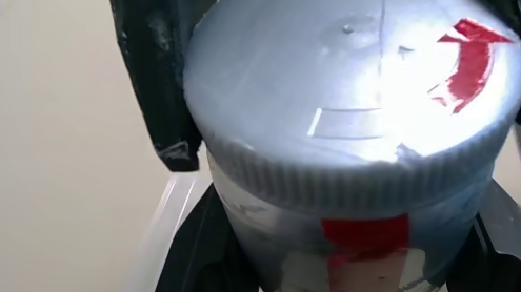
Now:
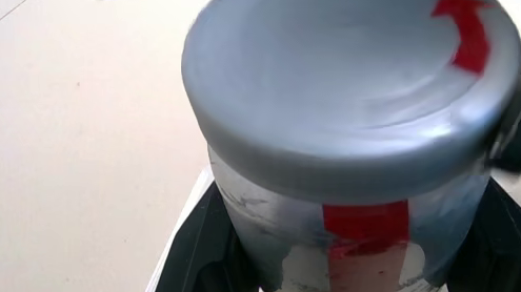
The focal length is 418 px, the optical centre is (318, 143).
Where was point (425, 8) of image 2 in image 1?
moved
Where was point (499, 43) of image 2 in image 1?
moved
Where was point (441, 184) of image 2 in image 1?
on the gripper
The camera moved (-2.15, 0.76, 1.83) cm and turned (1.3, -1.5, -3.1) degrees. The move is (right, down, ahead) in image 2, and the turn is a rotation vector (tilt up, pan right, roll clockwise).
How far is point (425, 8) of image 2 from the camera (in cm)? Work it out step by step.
In image 1: it moved, so can't triangulate
Depth ~ 7.8 cm
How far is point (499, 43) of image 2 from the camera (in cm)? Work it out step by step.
In image 1: it moved, so can't triangulate
Depth ~ 7.2 cm
